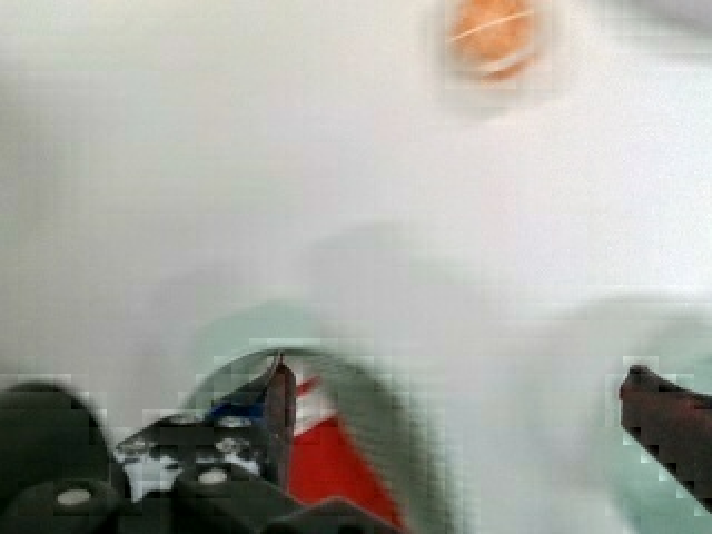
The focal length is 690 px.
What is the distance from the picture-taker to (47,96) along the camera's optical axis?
368 mm

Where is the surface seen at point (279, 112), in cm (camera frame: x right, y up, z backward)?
(-4.5, 9.1, -39.9)

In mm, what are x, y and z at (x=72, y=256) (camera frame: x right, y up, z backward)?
(-157, 6, -374)

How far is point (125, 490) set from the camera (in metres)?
0.099

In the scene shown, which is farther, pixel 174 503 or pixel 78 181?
pixel 78 181

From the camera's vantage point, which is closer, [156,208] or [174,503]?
[174,503]

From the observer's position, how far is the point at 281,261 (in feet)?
1.314

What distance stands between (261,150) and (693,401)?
298 mm

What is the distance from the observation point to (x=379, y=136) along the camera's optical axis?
400mm

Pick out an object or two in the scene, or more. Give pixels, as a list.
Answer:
- Ketchup [337,461]

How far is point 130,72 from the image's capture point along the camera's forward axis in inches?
15.08

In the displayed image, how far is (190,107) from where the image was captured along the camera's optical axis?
1.286 feet

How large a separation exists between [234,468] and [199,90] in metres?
0.327

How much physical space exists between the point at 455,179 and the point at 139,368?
21.1 centimetres

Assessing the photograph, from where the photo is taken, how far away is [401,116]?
40.1 cm

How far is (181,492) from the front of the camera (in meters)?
0.099

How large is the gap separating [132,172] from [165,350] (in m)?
0.103
